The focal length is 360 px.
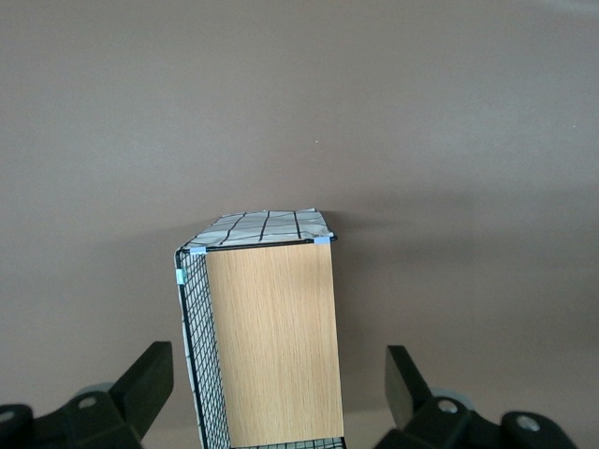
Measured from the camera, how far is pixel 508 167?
0.554 m

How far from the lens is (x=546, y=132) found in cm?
54.9

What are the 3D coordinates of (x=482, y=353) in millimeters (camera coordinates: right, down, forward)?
(299, 205, 599)

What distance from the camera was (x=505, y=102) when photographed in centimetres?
54.0

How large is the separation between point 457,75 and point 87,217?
0.593 metres

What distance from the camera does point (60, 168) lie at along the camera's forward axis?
0.538m

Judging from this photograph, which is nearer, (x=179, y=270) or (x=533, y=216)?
(x=179, y=270)

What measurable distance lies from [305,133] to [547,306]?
482 mm

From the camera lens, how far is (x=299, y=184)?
0.552 metres

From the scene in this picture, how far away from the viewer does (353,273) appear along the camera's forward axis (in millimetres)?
574

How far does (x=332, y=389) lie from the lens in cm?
42.0

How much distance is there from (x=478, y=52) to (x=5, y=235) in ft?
2.391

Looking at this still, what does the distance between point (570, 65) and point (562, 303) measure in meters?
0.371

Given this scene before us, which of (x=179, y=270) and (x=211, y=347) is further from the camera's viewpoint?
(x=211, y=347)

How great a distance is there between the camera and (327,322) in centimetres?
40.8

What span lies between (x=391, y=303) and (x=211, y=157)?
36.1 cm

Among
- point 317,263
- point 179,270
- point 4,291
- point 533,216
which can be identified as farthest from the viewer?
point 533,216

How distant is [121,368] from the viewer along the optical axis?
1.913 feet

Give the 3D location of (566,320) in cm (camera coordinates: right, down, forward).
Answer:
(43.6, 15.0, 59.5)

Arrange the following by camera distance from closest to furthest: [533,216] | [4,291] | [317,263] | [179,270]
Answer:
[179,270]
[317,263]
[4,291]
[533,216]

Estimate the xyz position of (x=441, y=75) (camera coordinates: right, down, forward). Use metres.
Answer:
(0.205, -0.227, 0.531)

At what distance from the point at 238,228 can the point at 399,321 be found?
0.314m

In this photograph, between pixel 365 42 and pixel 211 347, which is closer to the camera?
pixel 211 347
